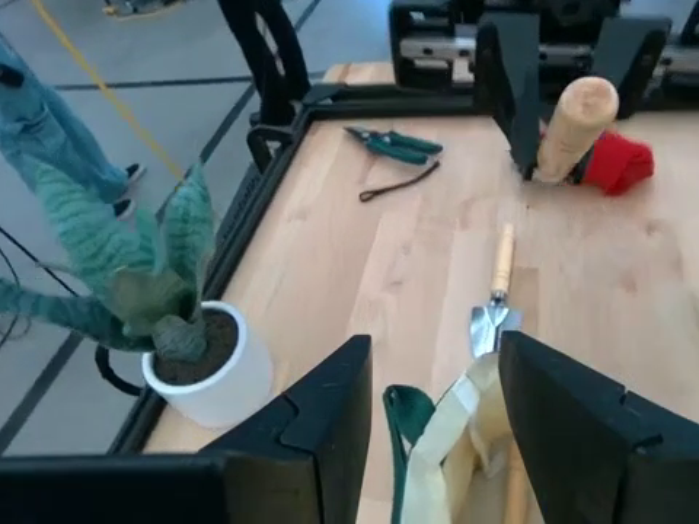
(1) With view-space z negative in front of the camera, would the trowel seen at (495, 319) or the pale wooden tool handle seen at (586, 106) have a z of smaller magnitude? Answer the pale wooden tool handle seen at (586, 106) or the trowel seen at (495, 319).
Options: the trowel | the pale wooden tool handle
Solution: the pale wooden tool handle
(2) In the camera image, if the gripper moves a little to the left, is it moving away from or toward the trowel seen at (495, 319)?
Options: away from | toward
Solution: away from
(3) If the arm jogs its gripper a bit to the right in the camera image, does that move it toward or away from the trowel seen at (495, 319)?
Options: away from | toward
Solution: toward
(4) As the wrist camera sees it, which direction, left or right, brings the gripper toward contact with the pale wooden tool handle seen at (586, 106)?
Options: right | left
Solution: right
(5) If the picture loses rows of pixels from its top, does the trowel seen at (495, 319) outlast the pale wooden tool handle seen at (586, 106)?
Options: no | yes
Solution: yes
